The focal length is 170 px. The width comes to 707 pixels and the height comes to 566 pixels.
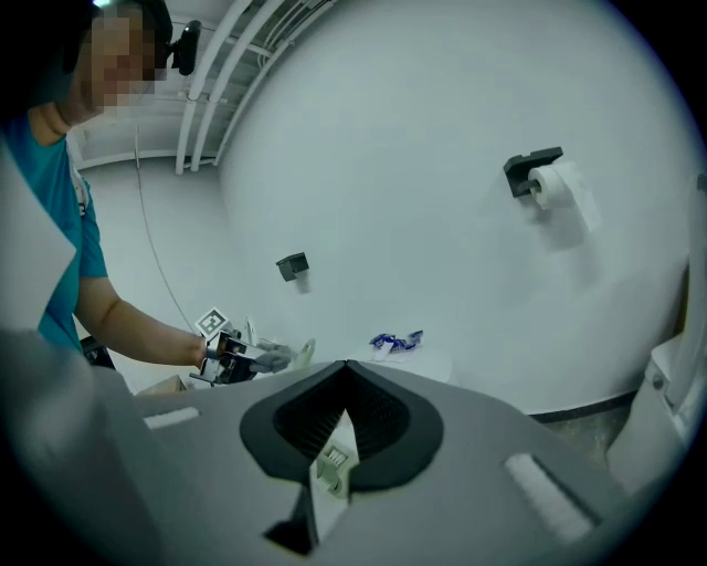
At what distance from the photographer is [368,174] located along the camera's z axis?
599mm

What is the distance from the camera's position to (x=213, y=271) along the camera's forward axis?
4.647 ft

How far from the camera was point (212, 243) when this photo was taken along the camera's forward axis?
4.705ft

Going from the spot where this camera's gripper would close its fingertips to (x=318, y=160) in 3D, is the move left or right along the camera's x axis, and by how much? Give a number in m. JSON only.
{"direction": "left", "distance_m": 0.157}

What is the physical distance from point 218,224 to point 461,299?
2192mm

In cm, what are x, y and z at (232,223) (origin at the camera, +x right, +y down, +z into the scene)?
(-123.4, -57.9, 145.9)

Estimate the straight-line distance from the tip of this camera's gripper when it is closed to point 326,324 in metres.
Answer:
0.932

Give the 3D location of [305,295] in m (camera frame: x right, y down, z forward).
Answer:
(-0.299, 0.100, 1.040)

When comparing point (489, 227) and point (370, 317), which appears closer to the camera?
point (489, 227)

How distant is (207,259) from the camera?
1382mm

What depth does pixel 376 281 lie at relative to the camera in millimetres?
718

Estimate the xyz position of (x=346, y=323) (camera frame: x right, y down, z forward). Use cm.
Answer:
(-3.3, 23.8, 89.5)

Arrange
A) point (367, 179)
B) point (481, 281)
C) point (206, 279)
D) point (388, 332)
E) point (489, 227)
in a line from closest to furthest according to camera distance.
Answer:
point (489, 227) → point (481, 281) → point (367, 179) → point (388, 332) → point (206, 279)

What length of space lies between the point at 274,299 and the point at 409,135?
1.363m

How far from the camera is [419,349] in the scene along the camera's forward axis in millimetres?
463

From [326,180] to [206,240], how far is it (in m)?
1.551

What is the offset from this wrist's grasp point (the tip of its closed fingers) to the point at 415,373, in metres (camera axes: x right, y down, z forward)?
(0.174, 0.192, 0.283)

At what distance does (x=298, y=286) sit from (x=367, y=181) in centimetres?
74.5

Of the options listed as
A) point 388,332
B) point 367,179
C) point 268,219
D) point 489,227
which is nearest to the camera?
point 489,227

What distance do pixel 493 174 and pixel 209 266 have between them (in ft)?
7.054

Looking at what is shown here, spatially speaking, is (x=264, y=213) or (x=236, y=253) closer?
(x=264, y=213)

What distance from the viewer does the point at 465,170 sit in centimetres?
41.2

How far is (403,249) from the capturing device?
2.007 feet

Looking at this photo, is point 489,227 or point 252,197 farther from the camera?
point 252,197

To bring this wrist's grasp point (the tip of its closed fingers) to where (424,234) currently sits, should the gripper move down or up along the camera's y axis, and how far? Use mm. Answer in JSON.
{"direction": "up", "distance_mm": 213}

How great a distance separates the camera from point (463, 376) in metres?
0.586

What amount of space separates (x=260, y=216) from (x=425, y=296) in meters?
1.228
